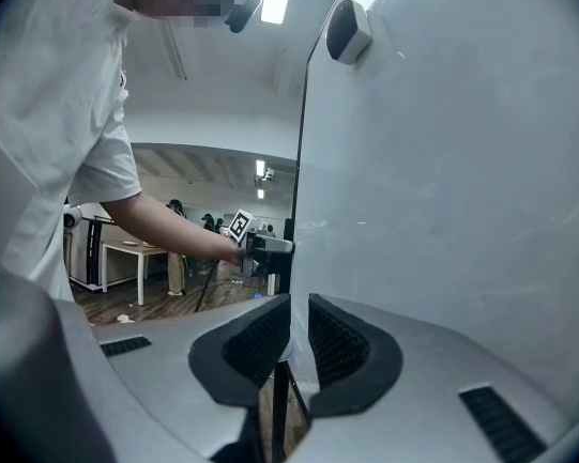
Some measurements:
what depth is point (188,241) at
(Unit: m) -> The depth is 0.34 m.
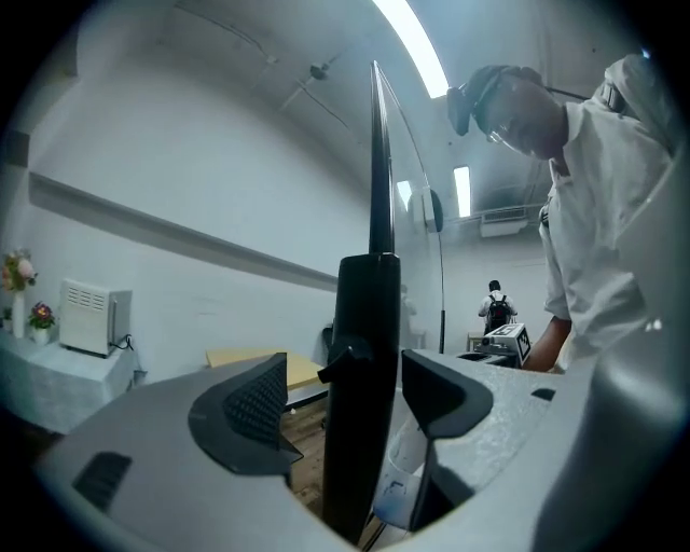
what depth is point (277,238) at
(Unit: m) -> The depth is 1.32 m.
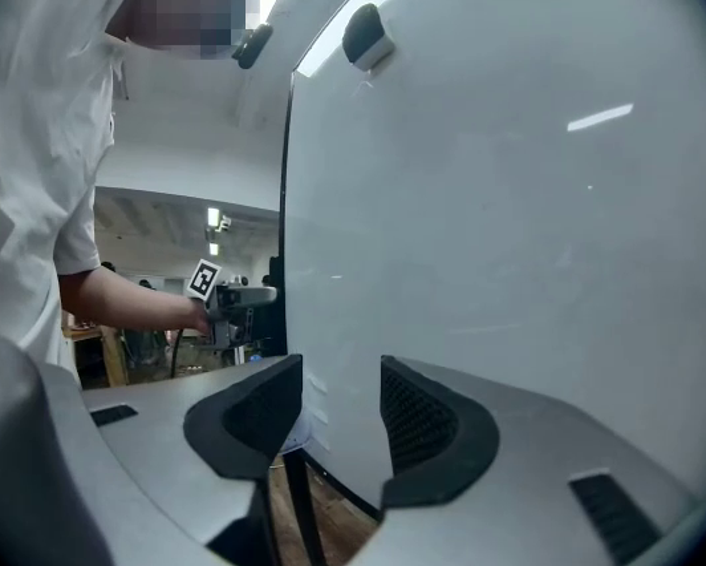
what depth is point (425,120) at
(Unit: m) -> The depth is 0.12 m.
